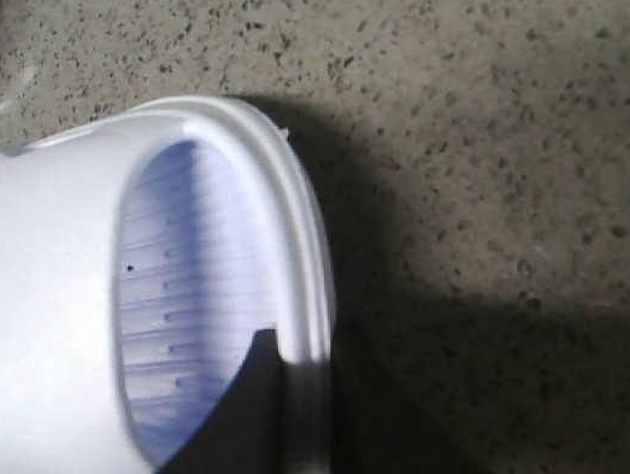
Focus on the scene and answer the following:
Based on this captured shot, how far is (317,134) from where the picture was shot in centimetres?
15.5

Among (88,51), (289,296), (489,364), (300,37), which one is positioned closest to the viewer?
(289,296)

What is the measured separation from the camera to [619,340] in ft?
0.383

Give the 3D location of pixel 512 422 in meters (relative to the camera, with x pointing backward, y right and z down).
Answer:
(-0.126, 0.041, 0.038)

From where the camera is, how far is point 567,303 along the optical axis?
12.2 centimetres

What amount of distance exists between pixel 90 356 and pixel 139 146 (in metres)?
0.045

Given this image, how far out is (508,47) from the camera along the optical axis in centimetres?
13.1

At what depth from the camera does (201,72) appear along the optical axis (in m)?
0.178

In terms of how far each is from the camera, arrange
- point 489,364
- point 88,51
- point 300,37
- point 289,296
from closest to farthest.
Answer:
point 289,296
point 489,364
point 300,37
point 88,51

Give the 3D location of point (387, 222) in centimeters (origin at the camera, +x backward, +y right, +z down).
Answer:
(-14.3, 1.8, -0.4)

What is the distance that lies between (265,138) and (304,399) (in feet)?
0.172

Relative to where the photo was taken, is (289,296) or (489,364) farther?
(489,364)

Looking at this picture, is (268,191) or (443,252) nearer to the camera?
(268,191)

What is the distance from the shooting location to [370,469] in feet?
0.230

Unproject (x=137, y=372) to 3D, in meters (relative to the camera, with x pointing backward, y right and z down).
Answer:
(-0.149, -0.044, 0.033)

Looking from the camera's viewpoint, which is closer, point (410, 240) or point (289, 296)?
point (289, 296)

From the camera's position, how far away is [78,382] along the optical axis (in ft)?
0.394

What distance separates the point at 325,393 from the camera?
0.088 m

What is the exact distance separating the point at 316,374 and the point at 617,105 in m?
0.081

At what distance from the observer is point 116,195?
124 millimetres

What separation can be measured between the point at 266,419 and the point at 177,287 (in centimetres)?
7.3

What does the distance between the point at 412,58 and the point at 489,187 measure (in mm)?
38
